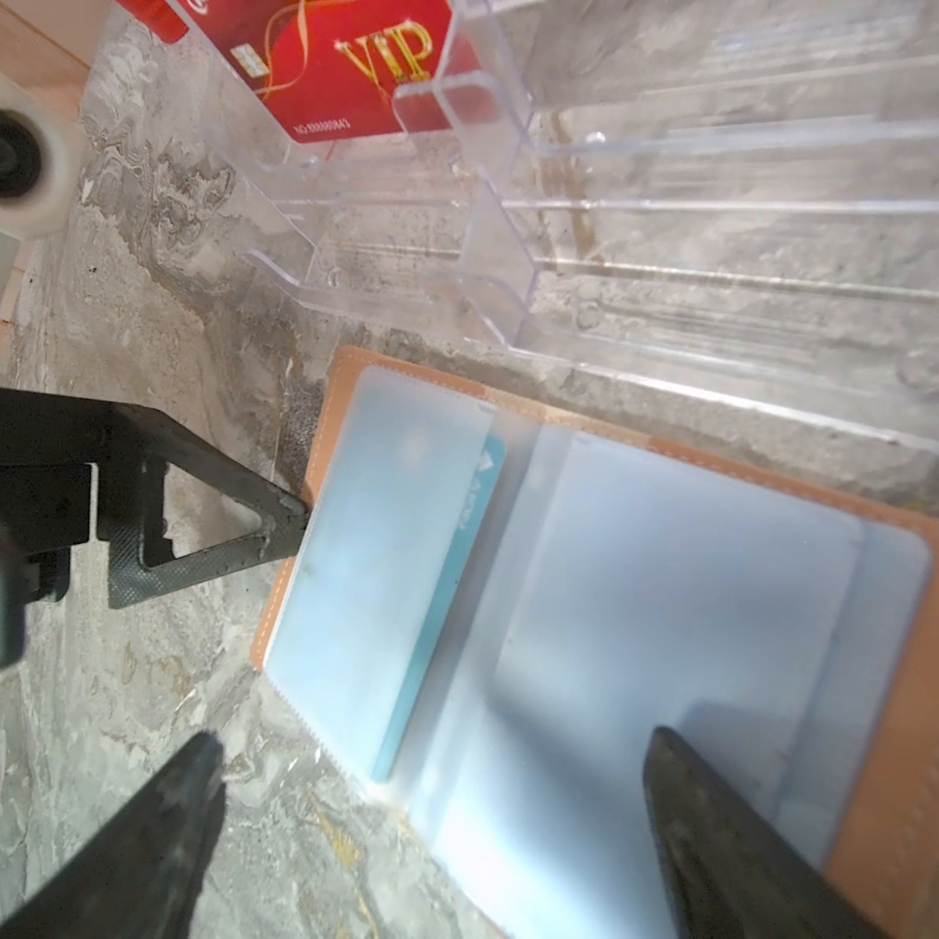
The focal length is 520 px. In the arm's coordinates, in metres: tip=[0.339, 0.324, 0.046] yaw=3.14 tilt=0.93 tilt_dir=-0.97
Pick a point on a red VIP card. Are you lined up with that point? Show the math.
Red VIP card: pixel (323, 56)
Spot straight below the gripper: (514, 736)
Gap right in the image ≈ -0.025 m
Gap up in the image ≈ 0.153 m
Image right, in the arm's axes = (cos(yaw), sin(yaw)) = (cos(3.14), sin(3.14)) = (-1.000, 0.002)
Image up, in the arm's axes = (-sin(yaw), cos(yaw)) = (-0.002, -1.000)
Move = gap right × image right + gap up × image up = -0.025 × (-1.000, 0.002) + 0.153 × (-0.002, -1.000) = (0.025, -0.153) m
Target = tip + move = (0.339, 0.324) + (0.025, -0.153) = (0.364, 0.171) m
Length of the move = √(0.025² + (-0.153)²) = 0.155 m
Lined up (within 0.02 m)? 0.155 ≥ 0.02, so no
